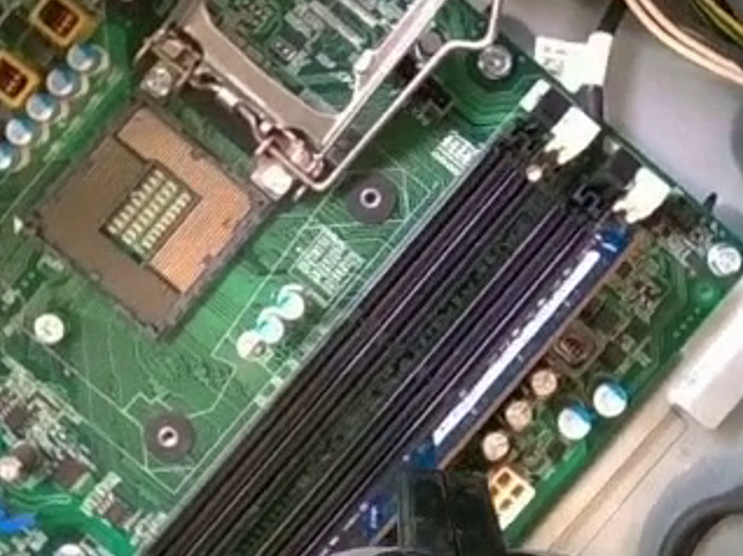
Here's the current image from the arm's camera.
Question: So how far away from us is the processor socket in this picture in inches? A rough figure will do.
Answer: 9 inches

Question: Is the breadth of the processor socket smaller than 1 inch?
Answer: no

